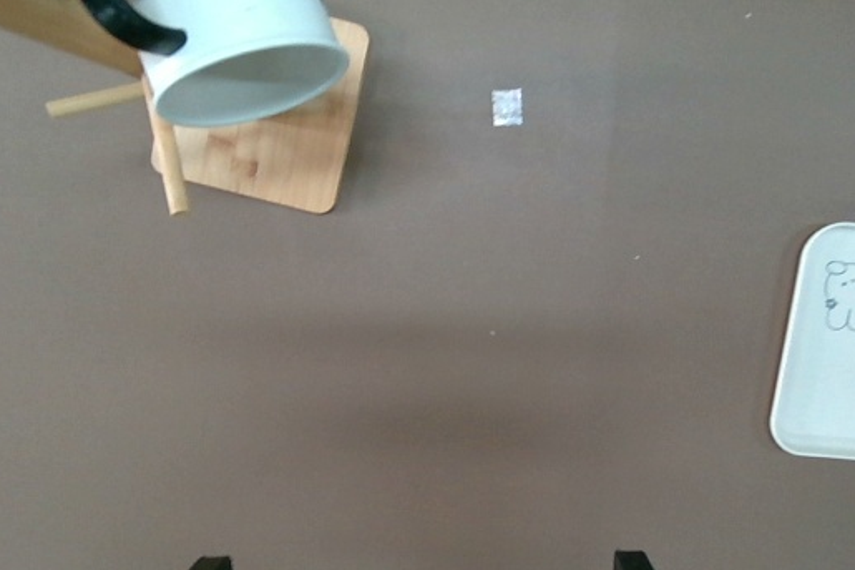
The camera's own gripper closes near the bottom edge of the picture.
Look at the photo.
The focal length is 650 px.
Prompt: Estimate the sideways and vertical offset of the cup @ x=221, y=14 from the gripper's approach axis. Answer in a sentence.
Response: The gripper should go 93 mm left and 183 mm up.

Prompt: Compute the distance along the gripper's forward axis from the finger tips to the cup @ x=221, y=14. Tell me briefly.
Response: 120 mm more.

